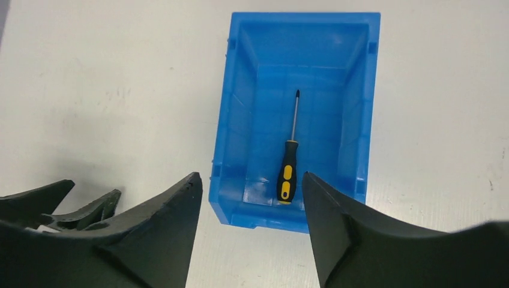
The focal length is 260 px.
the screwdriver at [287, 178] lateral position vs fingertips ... 1.7 in right
